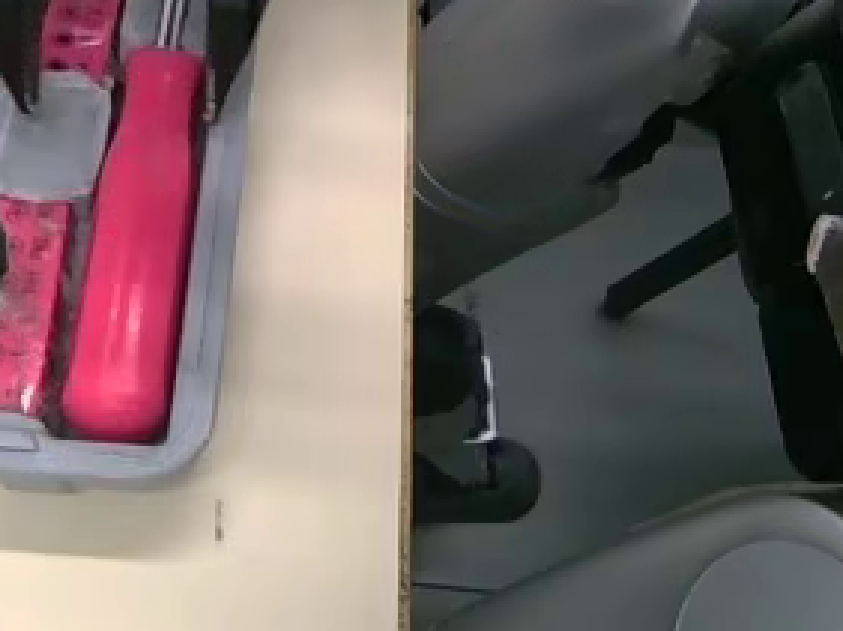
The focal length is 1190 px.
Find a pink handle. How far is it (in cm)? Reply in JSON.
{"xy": [118, 393], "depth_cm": 22.3}
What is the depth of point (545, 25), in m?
0.438
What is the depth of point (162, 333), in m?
0.232
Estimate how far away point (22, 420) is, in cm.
22.2
